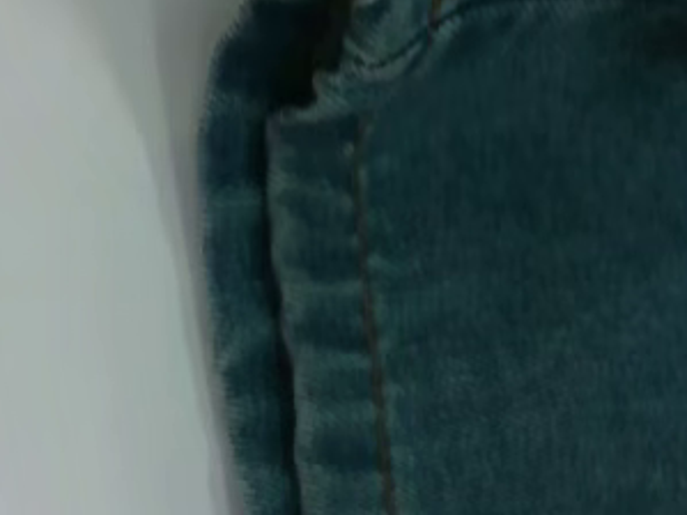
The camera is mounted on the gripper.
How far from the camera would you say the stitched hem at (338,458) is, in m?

Close to 0.202 meters.

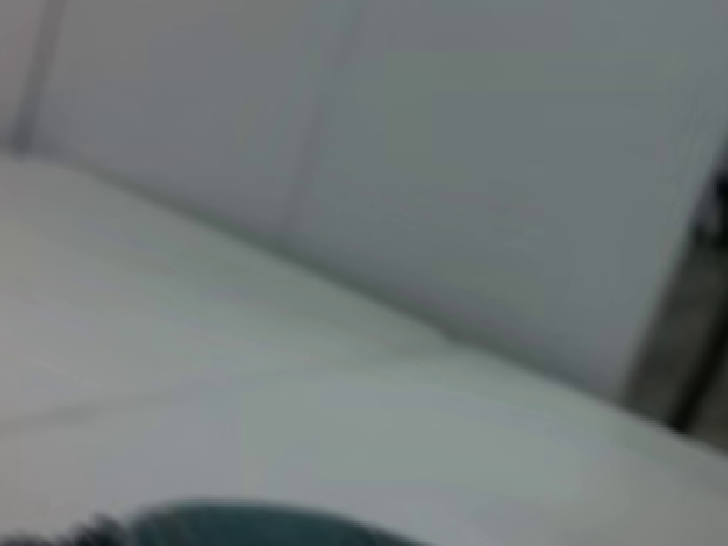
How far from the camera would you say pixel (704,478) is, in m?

Close to 0.777 meters.

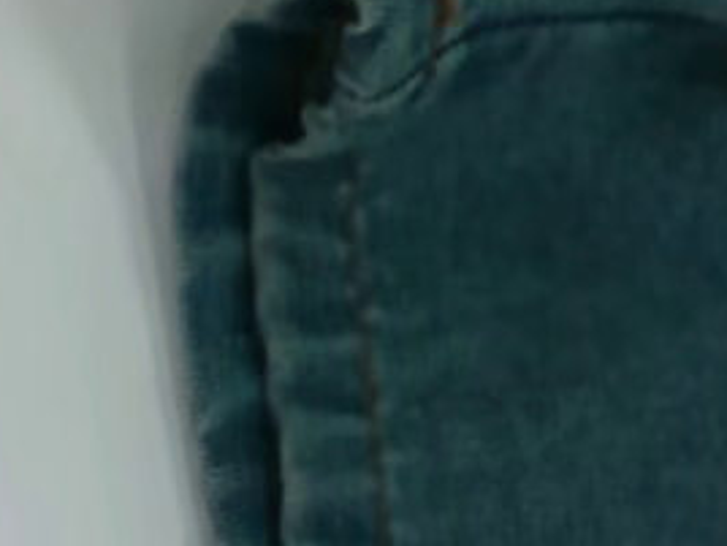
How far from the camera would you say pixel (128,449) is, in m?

Close to 0.203 meters.

